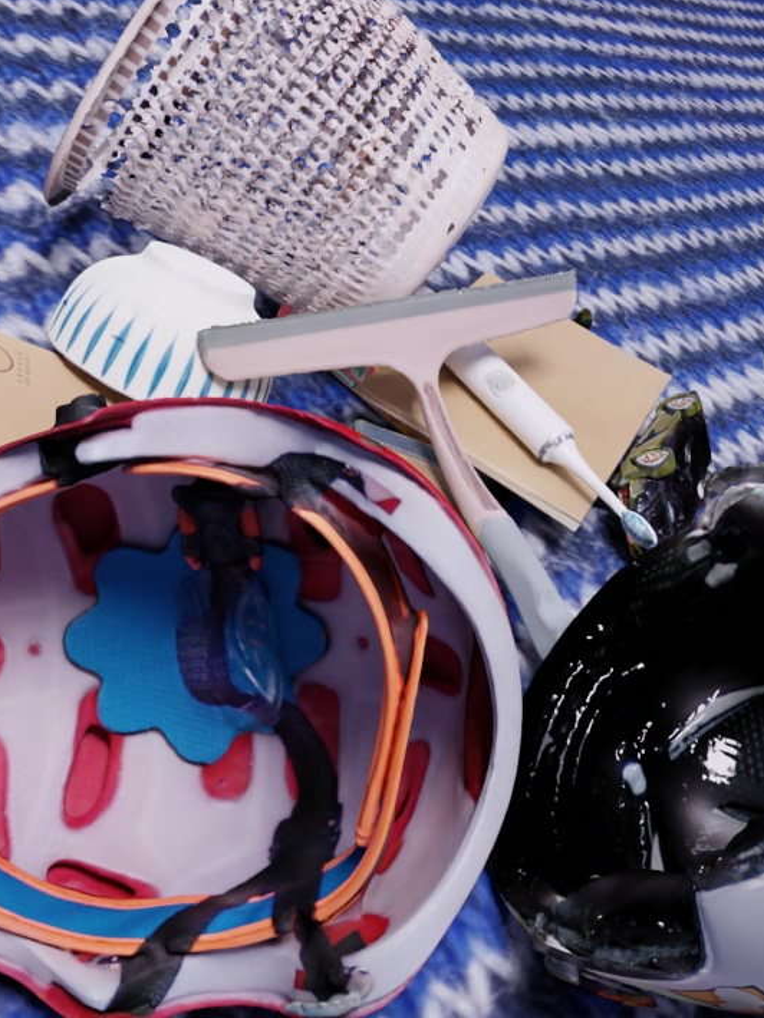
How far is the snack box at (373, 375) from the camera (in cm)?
81.5
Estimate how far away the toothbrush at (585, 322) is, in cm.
89.3
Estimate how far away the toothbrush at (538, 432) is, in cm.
76.2
